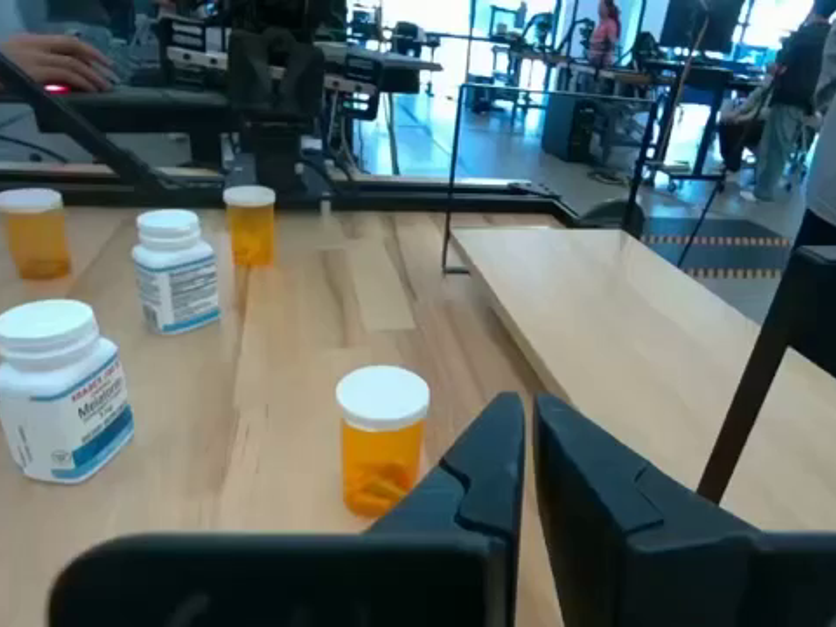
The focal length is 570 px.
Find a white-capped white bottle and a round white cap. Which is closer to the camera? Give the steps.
White-capped white bottle: at (175, 255), depth: about 39.6 cm
Round white cap: at (42, 328), depth: about 25.9 cm
Comparison: 25.9 < 39.6
Closer to the camera: round white cap
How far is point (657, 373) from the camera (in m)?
0.360
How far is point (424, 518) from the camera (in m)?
0.060
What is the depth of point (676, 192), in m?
3.443
